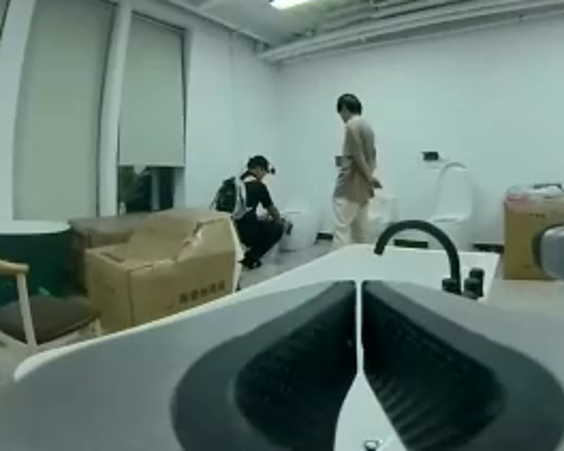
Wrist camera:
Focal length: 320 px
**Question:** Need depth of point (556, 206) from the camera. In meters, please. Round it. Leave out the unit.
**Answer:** 1.9

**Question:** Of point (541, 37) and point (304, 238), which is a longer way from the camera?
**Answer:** point (304, 238)

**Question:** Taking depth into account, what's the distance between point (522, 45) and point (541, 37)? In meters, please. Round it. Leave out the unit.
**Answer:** 0.2

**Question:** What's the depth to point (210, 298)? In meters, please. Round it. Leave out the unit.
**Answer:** 2.2

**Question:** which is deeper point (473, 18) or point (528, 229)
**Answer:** point (473, 18)

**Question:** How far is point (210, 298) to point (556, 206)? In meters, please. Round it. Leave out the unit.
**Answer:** 2.5

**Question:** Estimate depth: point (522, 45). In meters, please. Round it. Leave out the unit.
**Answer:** 2.3

